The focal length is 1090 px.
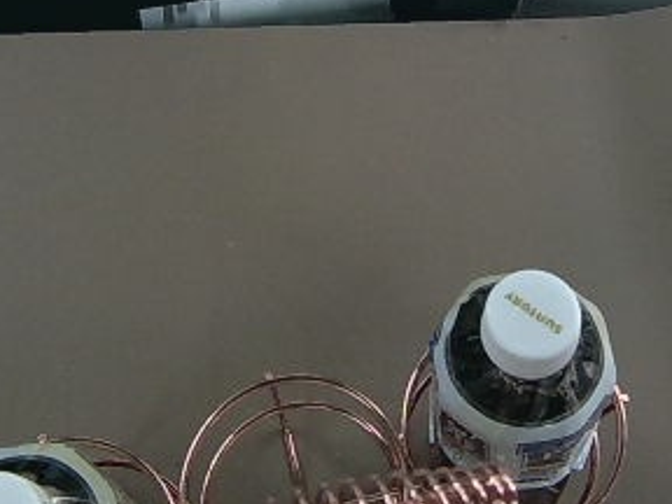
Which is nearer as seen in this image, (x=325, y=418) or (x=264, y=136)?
(x=325, y=418)

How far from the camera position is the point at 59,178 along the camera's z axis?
1.892 feet

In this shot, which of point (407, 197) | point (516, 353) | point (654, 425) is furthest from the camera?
point (407, 197)

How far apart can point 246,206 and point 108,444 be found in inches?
5.31

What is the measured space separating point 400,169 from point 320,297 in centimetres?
8.1

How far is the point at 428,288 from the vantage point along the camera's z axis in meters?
0.558

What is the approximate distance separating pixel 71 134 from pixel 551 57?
0.266m

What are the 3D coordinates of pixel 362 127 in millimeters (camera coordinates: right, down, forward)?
(14, -67, 584)

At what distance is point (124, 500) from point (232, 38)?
29.4 cm

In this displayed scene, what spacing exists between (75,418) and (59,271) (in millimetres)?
75

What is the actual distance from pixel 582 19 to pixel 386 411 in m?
0.246

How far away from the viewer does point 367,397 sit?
21.38 inches

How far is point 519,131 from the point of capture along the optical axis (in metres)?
0.582

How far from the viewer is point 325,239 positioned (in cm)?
56.6

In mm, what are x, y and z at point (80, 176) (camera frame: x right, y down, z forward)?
(-134, -40, 577)

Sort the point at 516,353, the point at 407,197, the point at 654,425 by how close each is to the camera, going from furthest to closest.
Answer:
the point at 407,197 > the point at 654,425 > the point at 516,353

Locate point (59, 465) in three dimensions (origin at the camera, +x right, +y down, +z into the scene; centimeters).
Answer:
(-8.9, 6.8, 36.4)

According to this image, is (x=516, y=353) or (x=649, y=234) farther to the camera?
(x=649, y=234)

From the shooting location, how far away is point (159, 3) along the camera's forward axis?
0.667 metres

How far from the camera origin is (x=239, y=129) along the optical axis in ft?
1.915

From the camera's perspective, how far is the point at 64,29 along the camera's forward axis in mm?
676

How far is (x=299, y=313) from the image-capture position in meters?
0.555
